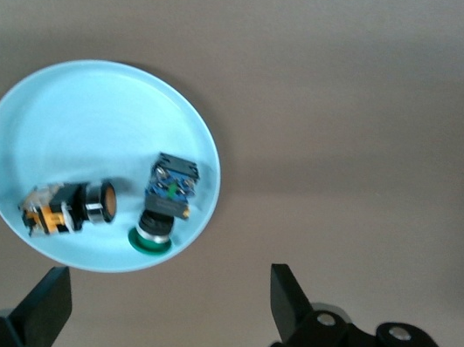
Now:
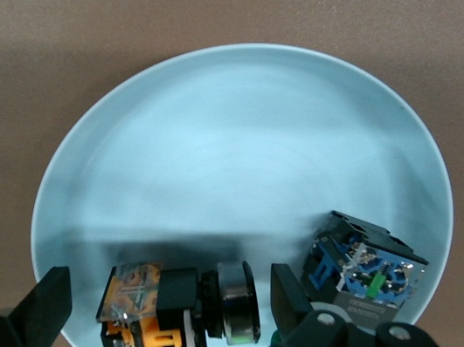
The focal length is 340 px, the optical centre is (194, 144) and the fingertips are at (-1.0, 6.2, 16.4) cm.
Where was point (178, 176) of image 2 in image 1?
[69, 129]
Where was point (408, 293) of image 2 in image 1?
[191, 195]
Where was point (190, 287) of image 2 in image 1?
[70, 192]
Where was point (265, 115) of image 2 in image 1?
[114, 97]
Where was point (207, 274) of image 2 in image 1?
[83, 187]
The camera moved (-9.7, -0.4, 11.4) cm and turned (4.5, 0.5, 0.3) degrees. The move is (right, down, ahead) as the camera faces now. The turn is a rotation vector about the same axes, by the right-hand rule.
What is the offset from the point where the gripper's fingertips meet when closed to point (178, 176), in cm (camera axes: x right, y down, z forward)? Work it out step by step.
In image 1: (69, 129)
Lens distortion: small
With the camera's turn undone = (69, 129) rotated by (-4.5, -0.5, -0.3) degrees = (66, 156)
Disparity in x = 66 - 178 = -112 px
Pixels from centre = 66 - 194 = -128 px
Depth = (focal length * move right - pixels from centre * move ahead) / disparity = (340 * (-9.7) - (-128) * 11.4) / (-112) = (-3298 - (-1459.2)) / (-112) = -1838.8 / (-112) = 16.4 cm
Right of the camera = (x - centre x) * depth / focal length = (178 - 194) * 16.4 / 340 = -0.8 cm
Down from the camera = (y - centre y) * depth / focal length = (176 - 144) * 16.4 / 340 = 1.5 cm
From the fingertips = (right, down, depth) - fingertips = (-0.8, 1.5, 16.4) - (-1.0, 6.2, 16.4) = (0.2, -4.7, 0.0) cm
If I closed now, would that point be between the fingertips? no
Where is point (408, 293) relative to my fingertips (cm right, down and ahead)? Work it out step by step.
In image 1: (191, 195)
Lens distortion: small
With the camera's turn undone = (191, 195) rotated by (-4.5, -0.5, -0.3) degrees = (188, 223)
Disparity in x = 188 - 408 = -220 px
Pixels from centre = 188 - 194 = -6 px
Depth = (focal length * move right - pixels from centre * move ahead) / disparity = (340 * (-9.7) - (-6) * 11.4) / (-220) = (-3298 - (-68.4)) / (-220) = -3229.6 / (-220) = 14.7 cm
Right of the camera ≈ 9.4 cm
Down from the camera ≈ 6.6 cm
From the fingertips = (right, down, depth) - fingertips = (9.4, 6.6, 14.7) - (-1.0, 6.2, 16.4) = (10.4, 0.4, -1.7) cm
If I closed now, would that point be between the fingertips? no
